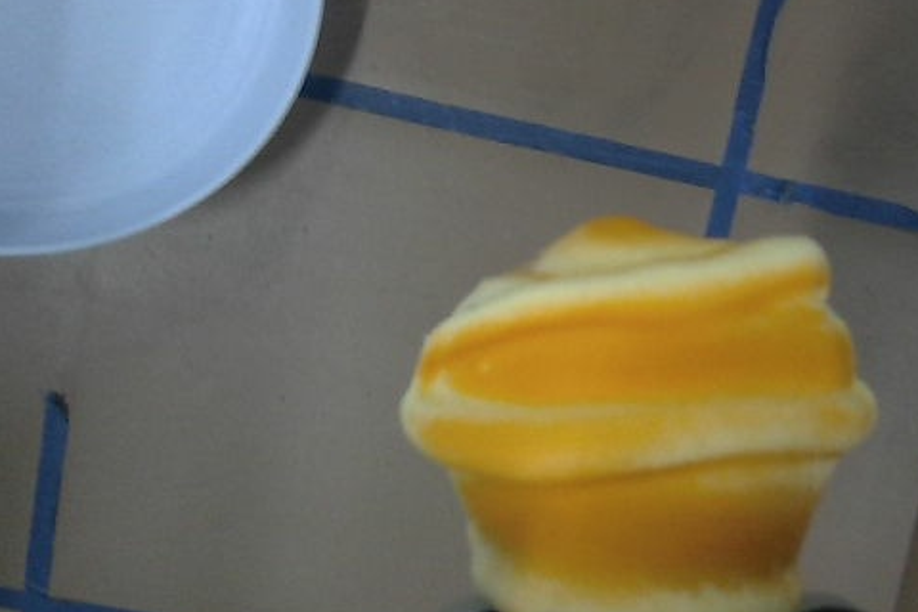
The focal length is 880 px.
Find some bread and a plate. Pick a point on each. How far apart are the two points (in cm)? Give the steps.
Bread: pixel (641, 425), depth ~ 11.3 cm
Plate: pixel (106, 6), depth ~ 33.1 cm
Gap across the image ~ 21.0 cm
Depth gap = 33.1 - 11.3 = 21.8 cm
Straight-line distance = sqrt(gap across the image**2 + depth gap**2) = sqrt(21.0**2 + 21.8**2) = 30.3 cm
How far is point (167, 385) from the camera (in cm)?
36.1
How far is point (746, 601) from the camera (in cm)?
11.2
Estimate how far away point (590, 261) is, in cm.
12.9
